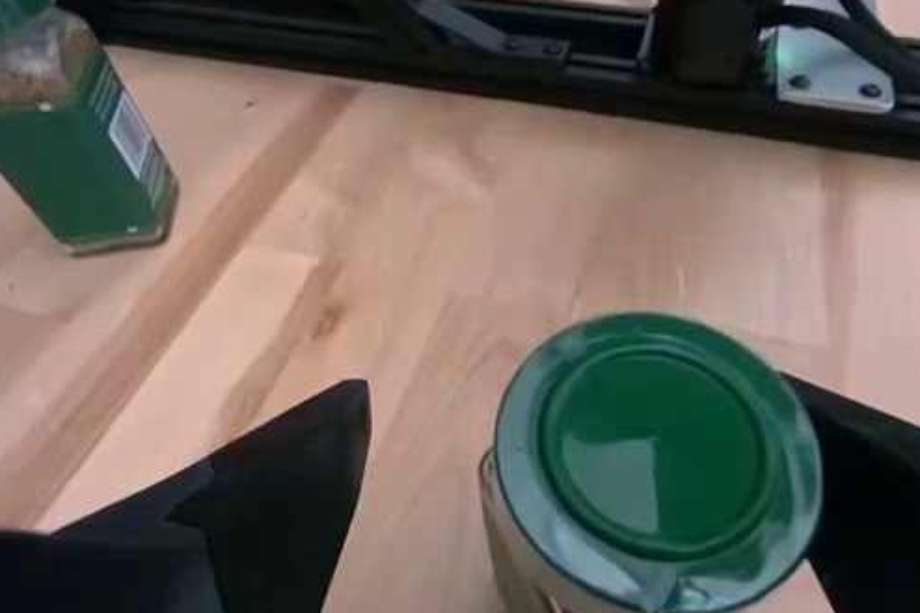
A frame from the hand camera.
- From the camera's view, which way, left or right, would the green-lidded jar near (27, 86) need to slide to meet the gripper?
- Right.
- Suppose the lens faces north horizontally: is the green-lidded jar more to the west or east of the image centre?
- West.
